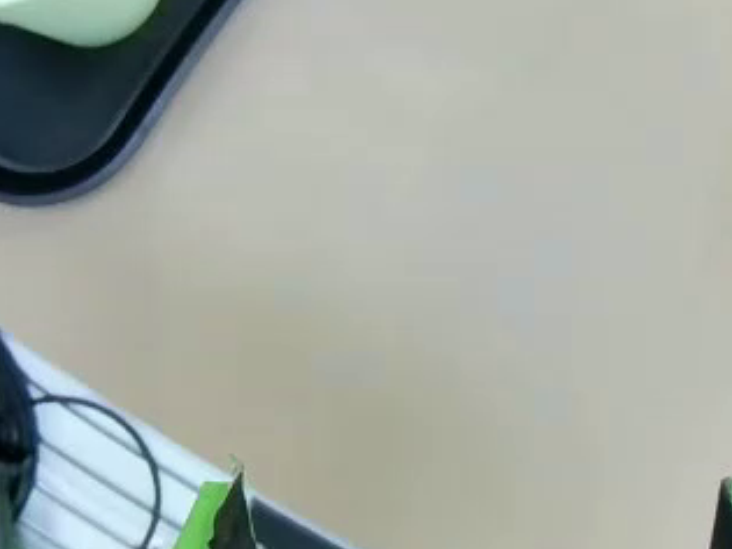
Range to the spot at pixel (163, 245)? Round it. 15 inches.
Next, the distance between the spot at pixel (709, 294) and the spot at pixel (180, 24). Round it. 12 inches.
What depth would a depth sensor at the camera report for the spot at pixel (596, 308)? Round it. 16 inches.
How far away from the viewer does the spot at pixel (709, 294) sit? Round it. 16 inches.
